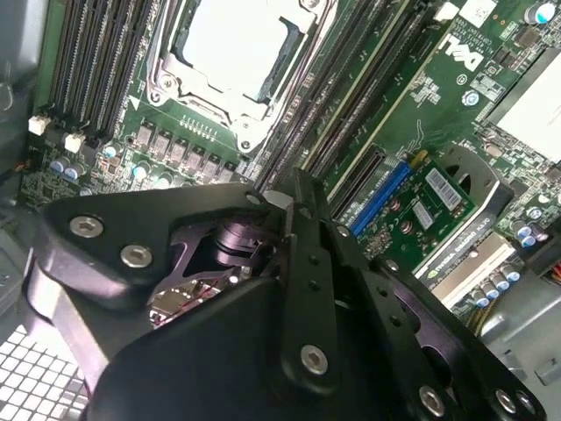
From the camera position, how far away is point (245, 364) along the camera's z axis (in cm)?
6.5

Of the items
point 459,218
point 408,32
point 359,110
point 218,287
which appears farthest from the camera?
point 218,287

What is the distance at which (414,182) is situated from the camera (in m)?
0.185

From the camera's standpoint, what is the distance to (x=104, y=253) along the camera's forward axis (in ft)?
0.228

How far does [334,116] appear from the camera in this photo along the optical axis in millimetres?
190

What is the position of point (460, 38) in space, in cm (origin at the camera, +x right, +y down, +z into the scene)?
(8.9, -8.4, 16.9)

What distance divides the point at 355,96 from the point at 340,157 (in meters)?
0.035

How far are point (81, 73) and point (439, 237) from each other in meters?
0.198

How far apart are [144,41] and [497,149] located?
0.654 ft

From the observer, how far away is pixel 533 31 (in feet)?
0.537

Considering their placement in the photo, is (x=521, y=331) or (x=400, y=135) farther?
(x=521, y=331)

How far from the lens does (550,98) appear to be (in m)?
0.172

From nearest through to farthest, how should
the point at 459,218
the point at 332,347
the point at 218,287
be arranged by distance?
the point at 332,347 → the point at 459,218 → the point at 218,287

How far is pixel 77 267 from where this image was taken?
0.067m

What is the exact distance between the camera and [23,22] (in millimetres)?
171

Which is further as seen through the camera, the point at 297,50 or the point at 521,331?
the point at 521,331

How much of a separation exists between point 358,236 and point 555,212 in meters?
0.123

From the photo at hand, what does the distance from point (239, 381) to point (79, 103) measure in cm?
19.0

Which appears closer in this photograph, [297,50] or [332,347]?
[332,347]

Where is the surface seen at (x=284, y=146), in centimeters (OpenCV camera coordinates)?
(0.3, -3.5, 20.2)

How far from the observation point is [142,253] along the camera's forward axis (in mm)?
74

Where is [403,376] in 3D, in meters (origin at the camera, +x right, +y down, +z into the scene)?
(0.025, 0.034, 0.070)

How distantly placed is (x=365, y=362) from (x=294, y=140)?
14.2 centimetres
